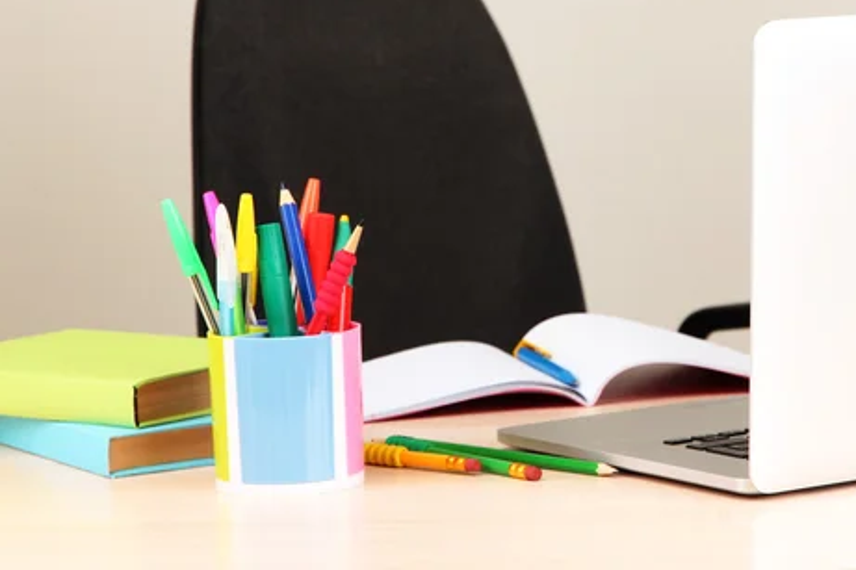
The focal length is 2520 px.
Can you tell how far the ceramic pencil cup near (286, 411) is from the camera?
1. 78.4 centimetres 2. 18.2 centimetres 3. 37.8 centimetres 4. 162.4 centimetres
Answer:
4
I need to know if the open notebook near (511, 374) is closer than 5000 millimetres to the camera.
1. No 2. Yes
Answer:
2
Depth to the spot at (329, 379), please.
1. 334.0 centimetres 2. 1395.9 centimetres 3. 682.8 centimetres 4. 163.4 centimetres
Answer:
4
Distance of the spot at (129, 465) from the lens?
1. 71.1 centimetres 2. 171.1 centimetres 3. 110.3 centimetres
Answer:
2
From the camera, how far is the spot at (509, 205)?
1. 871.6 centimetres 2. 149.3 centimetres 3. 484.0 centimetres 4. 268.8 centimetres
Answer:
4
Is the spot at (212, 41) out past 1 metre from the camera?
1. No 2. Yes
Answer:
2
